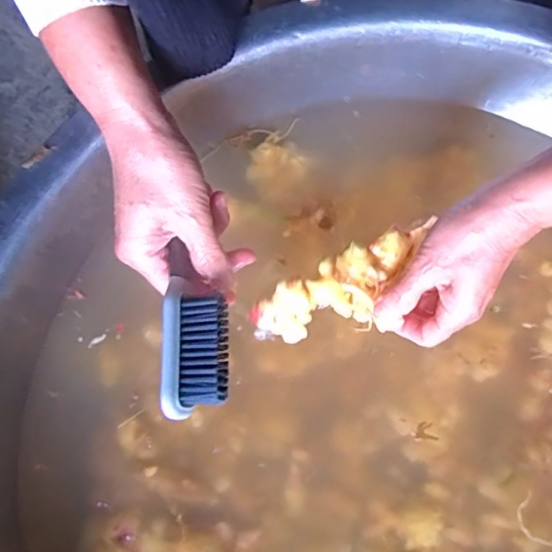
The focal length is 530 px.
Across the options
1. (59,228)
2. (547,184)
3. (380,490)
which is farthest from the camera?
(380,490)

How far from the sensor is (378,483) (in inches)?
16.55

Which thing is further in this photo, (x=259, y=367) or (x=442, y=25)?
(x=259, y=367)

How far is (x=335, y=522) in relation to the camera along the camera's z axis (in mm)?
414

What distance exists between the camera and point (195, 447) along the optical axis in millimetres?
433

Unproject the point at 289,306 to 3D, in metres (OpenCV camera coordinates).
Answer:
(0.010, 0.022, 0.382)

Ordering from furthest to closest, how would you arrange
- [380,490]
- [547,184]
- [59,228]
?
[380,490], [59,228], [547,184]

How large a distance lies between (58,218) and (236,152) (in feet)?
0.520

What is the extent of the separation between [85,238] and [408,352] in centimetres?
28.2

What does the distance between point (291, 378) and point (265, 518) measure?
0.111 metres

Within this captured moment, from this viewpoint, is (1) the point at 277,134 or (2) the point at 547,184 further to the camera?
(1) the point at 277,134

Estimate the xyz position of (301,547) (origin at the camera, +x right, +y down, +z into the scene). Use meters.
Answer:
(0.020, 0.211, 0.410)

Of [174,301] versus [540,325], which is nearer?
[174,301]

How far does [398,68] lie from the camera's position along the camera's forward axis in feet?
1.369

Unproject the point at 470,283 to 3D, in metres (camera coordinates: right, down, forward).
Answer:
(0.123, 0.005, 0.333)

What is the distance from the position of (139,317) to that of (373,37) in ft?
0.939

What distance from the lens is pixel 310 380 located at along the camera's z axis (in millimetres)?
454

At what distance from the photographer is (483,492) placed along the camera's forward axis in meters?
0.416

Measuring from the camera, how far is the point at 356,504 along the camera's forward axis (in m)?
0.418

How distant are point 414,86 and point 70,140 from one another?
0.900ft

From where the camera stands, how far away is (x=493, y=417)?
1.421ft

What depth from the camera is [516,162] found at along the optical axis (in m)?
0.444

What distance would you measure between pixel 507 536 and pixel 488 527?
0.015 m
